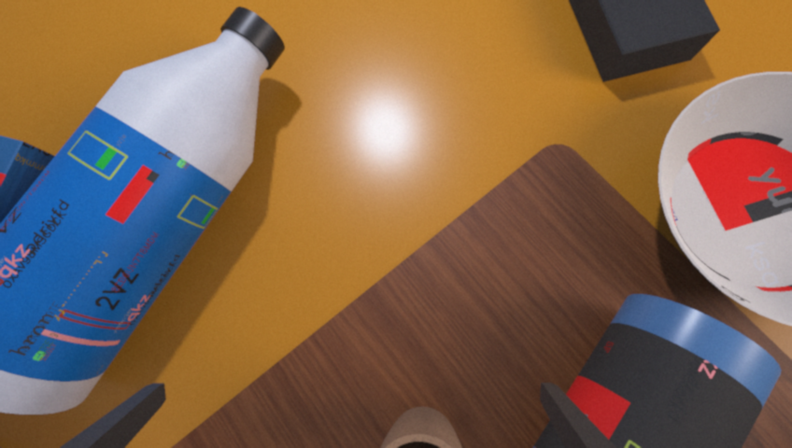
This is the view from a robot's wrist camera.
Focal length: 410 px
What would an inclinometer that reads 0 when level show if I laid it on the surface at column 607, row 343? about 83°
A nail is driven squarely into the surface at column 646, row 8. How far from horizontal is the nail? about 90°
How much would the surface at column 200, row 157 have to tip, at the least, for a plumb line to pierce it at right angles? about 59°
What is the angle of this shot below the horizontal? about 75°
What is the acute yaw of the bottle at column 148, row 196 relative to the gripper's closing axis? about 59°
